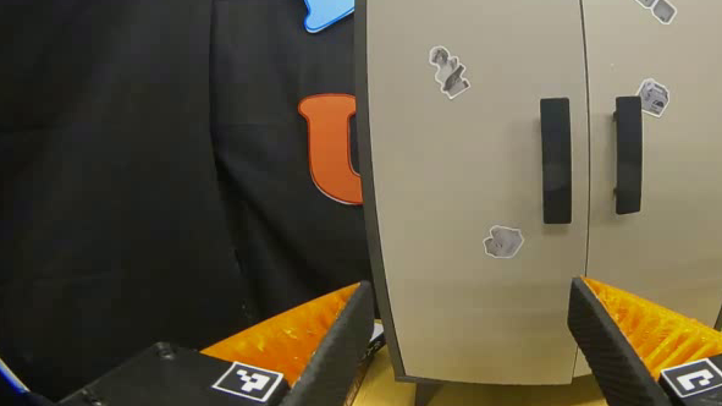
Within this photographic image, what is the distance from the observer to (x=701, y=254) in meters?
0.371

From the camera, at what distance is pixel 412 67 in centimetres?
40.2

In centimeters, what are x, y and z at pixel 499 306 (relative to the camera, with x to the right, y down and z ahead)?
(16.2, 15.5, 45.8)

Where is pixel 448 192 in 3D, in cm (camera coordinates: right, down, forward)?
(9.8, -1.2, 43.0)

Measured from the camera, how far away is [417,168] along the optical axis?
43.5 centimetres

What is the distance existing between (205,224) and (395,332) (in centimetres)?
72.8

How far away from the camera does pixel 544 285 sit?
1.407ft

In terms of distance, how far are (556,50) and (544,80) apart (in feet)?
0.128

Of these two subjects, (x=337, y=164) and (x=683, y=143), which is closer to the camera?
(x=683, y=143)

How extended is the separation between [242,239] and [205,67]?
580 millimetres

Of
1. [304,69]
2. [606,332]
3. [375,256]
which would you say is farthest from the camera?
[304,69]

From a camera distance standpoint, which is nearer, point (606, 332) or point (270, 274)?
point (606, 332)

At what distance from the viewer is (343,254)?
1178 mm

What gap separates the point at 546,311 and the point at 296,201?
83.7 centimetres

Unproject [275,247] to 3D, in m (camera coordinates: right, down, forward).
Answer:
(-0.272, 0.165, 1.206)

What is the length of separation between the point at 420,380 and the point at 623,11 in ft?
2.111

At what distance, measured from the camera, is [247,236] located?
1199 mm

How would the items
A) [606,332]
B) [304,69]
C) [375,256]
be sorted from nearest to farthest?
[606,332], [375,256], [304,69]

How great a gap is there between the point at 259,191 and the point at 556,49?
3.179ft

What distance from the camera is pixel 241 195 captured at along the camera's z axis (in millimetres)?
1164

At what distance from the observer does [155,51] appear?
831 mm

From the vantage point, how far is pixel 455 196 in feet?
1.406

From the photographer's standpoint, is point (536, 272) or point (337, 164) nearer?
point (536, 272)
